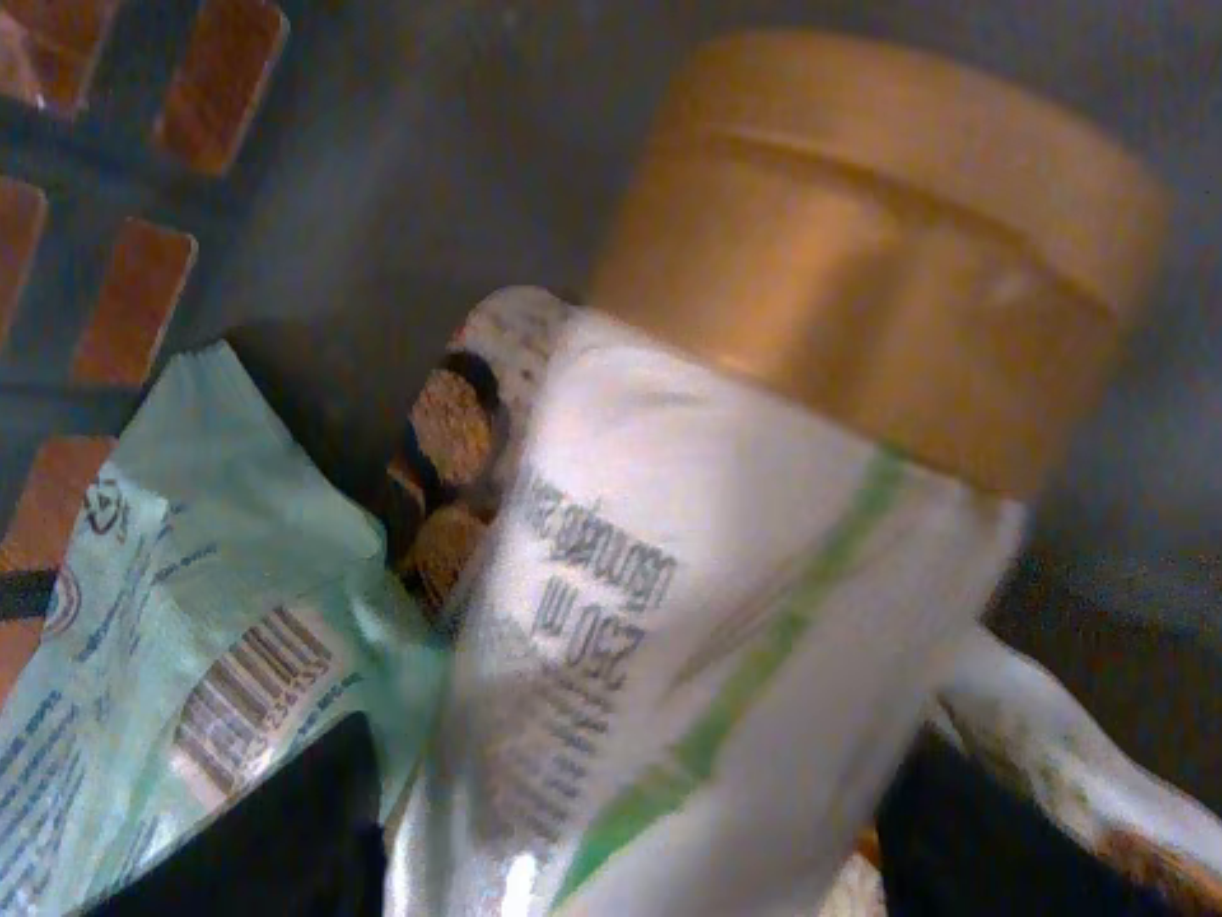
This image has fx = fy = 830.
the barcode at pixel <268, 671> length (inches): 1
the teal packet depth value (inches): 4
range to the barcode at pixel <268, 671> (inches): 4
